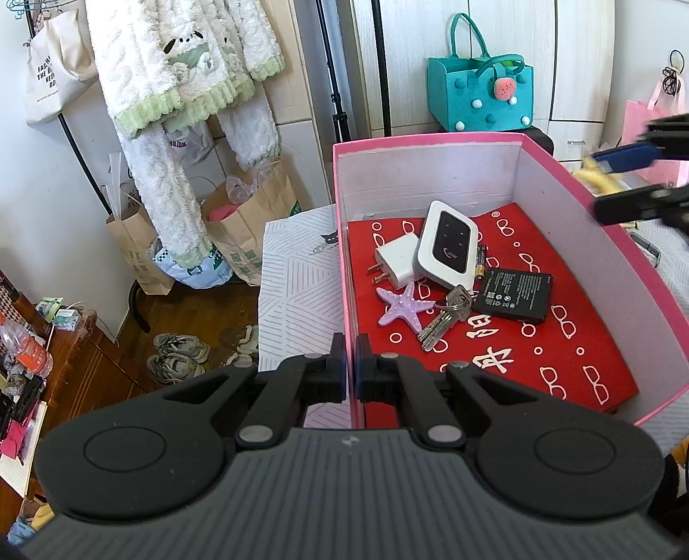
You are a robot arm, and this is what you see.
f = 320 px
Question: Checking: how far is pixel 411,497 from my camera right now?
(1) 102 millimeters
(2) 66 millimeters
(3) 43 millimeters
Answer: (3)

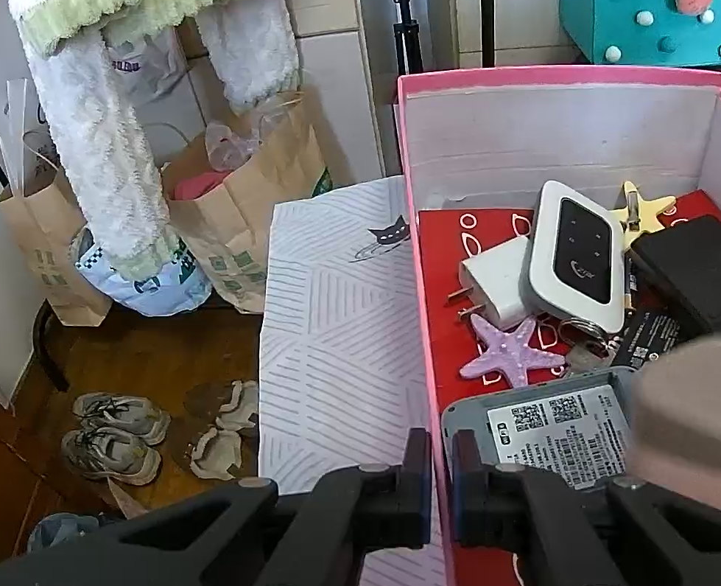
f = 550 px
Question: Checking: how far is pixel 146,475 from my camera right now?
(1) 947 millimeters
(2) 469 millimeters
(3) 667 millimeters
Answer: (1)

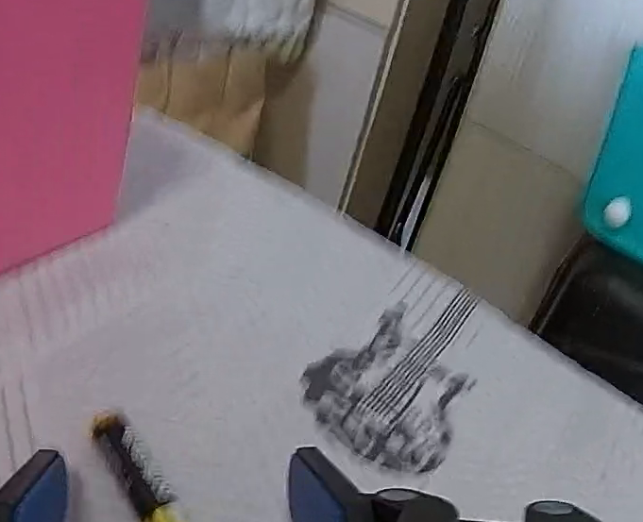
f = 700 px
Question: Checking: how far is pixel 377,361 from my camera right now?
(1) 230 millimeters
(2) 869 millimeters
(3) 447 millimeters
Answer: (1)

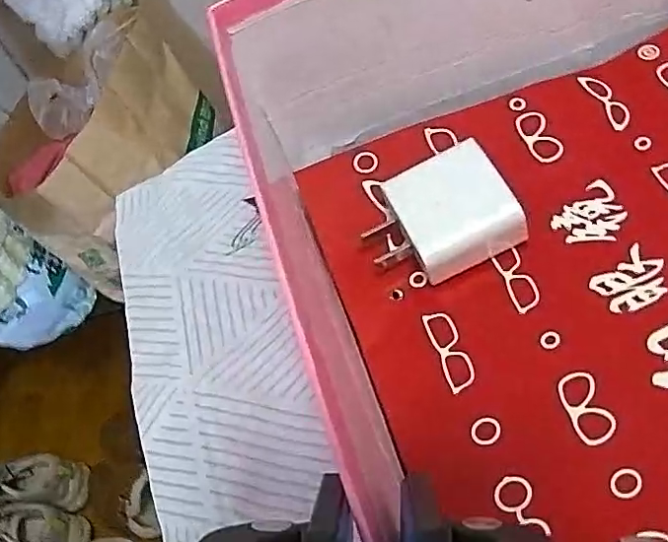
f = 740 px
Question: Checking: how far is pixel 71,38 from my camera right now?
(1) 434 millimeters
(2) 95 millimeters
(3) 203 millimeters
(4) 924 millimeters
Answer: (4)

